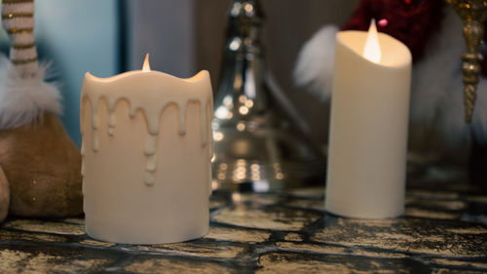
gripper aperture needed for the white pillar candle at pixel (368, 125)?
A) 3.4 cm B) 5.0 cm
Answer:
B
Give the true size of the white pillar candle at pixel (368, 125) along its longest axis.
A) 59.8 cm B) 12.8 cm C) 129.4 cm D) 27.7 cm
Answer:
B
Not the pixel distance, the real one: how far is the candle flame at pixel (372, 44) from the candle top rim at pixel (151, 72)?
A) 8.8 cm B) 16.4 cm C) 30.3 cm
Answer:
B
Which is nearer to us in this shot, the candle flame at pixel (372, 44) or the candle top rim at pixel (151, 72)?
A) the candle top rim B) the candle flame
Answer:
A
